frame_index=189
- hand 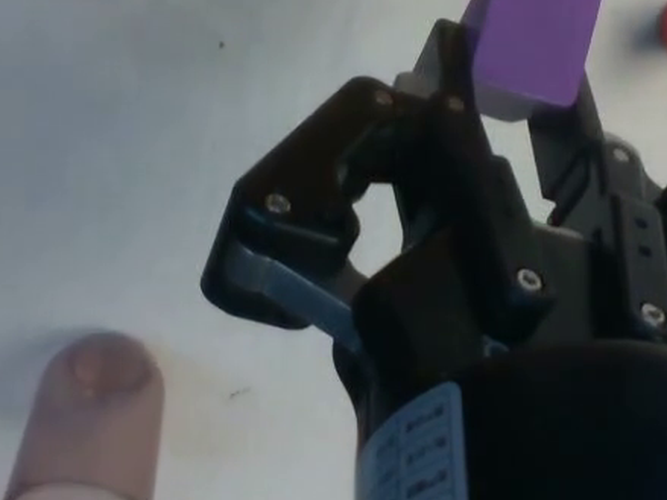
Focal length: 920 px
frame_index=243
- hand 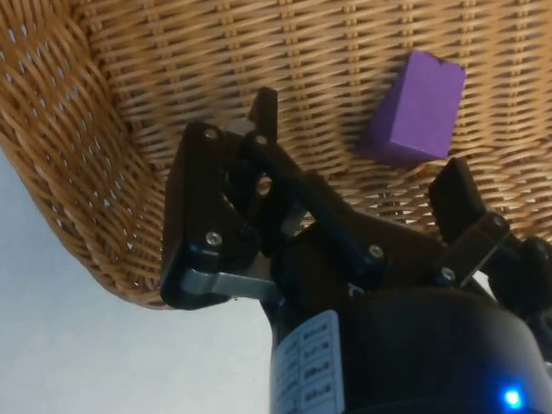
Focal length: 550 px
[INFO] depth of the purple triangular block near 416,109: 9.8 in.
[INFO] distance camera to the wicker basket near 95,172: 9.9 in.
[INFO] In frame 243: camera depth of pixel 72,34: 9.5 in.
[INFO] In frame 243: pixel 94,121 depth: 9.9 in.
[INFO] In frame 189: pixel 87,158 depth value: 16.8 in.
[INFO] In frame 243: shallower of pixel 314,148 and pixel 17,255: Pixel 314,148.
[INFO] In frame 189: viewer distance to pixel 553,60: 8.4 in.
